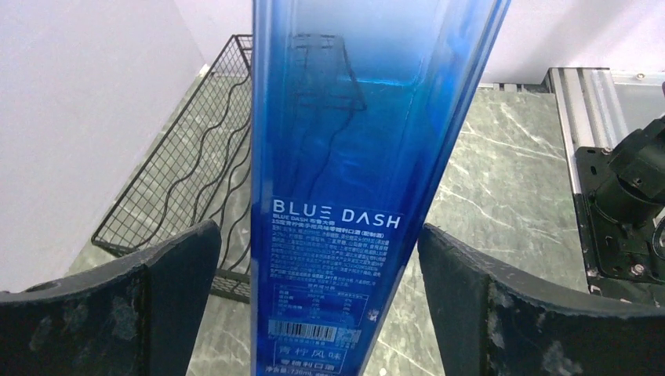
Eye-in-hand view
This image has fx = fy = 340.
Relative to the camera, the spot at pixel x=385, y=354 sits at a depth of 387 mm.
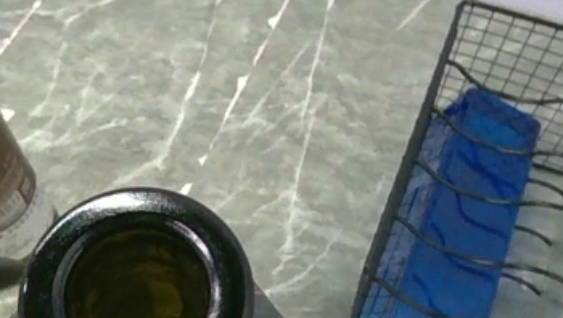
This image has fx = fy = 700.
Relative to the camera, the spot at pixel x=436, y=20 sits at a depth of 649 mm.
